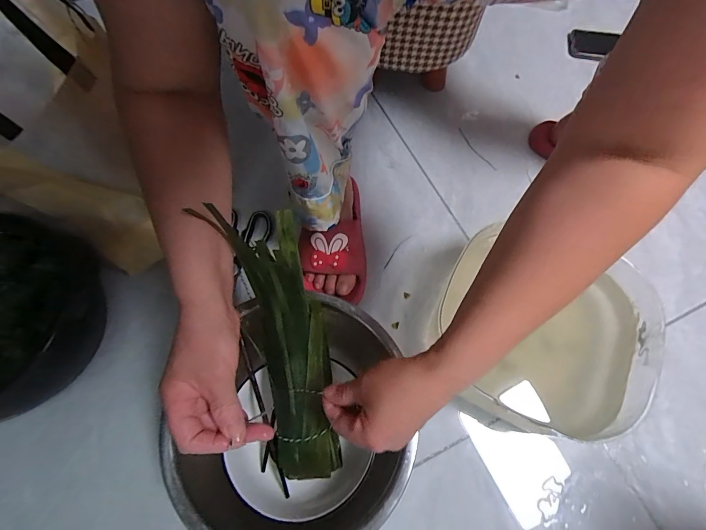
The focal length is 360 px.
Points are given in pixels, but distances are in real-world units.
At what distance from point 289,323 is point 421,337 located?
0.225m

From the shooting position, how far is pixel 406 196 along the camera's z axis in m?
0.628

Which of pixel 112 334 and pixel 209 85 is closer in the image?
pixel 209 85

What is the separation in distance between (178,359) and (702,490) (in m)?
0.647

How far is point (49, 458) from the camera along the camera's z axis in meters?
0.464

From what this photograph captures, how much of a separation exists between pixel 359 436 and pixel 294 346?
4.92 inches

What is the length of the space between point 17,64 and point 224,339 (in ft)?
1.751

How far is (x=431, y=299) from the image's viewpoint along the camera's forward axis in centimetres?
54.6

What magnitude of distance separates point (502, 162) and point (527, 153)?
56mm

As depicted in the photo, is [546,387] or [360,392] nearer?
[360,392]

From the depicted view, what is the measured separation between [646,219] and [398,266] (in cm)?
36.2

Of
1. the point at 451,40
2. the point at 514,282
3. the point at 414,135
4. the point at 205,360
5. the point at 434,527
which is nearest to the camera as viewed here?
the point at 514,282

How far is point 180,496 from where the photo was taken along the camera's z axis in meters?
0.360

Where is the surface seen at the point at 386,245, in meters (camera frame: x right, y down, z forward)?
(0.055, -0.033, 0.588)

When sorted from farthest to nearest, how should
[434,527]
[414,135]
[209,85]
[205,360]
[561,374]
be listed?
[414,135], [561,374], [434,527], [209,85], [205,360]

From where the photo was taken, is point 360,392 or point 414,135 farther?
point 414,135

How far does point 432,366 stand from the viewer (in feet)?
0.902

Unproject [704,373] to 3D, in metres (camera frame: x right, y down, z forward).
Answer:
(0.503, 0.155, 0.509)

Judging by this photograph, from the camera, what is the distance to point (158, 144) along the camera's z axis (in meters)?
0.296

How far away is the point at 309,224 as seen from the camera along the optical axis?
1.476ft

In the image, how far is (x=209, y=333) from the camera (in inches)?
11.83

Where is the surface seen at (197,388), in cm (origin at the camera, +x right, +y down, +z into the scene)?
(-12.7, 10.1, 29.0)

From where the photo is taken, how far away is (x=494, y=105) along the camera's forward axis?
70.5 cm
